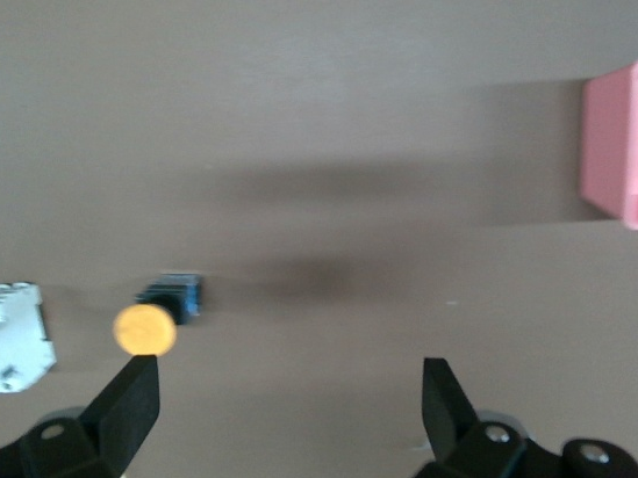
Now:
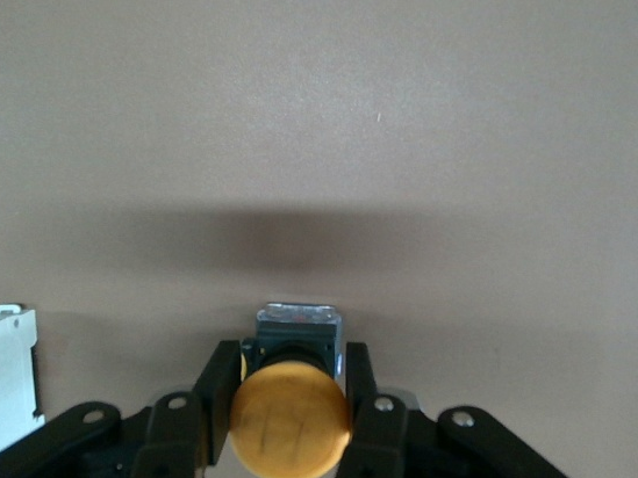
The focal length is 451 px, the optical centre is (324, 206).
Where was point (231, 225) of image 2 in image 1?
[137, 232]
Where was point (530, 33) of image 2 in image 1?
[294, 110]
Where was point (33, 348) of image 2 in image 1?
[40, 305]
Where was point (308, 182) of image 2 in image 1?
[176, 206]
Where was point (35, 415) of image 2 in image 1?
[45, 341]
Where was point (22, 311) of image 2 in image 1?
[30, 286]
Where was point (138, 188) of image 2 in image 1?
[84, 215]
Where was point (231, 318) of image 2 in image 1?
[144, 283]
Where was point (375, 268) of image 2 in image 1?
[220, 251]
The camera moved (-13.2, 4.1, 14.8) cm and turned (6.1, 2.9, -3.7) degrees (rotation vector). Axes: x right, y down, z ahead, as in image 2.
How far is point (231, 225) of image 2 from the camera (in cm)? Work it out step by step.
Same point in image 1: (137, 232)
Lens distortion: small
Corrected for the turn = (137, 232) rotated by (-6.1, -2.9, 3.7) degrees = (105, 268)
Shift in x = 105 - 231 = -126 px
Pixels from centre = 105 - 324 = -219 px
Depth = (focal length * move right - pixels from centre * move ahead) / shift = (451 * (-13.2) - (-219) * 14.8) / (-126) = (-5953.2 - (-3241.2)) / (-126) = -2712 / (-126) = 21.5 cm
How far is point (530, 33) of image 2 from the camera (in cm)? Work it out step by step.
Same point in image 1: (294, 110)
Lens distortion: small
Corrected for the turn = (294, 110) rotated by (-6.1, -2.9, 3.7) degrees = (276, 157)
Shift in x = 276 - 530 = -254 px
Pixels from centre = 276 - 324 = -48 px
Depth = (focal length * move right - pixels from centre * move ahead) / shift = (451 * (-13.2) - (-48) * 14.8) / (-254) = (-5953.2 - (-710.4)) / (-254) = -5242.8 / (-254) = 20.6 cm
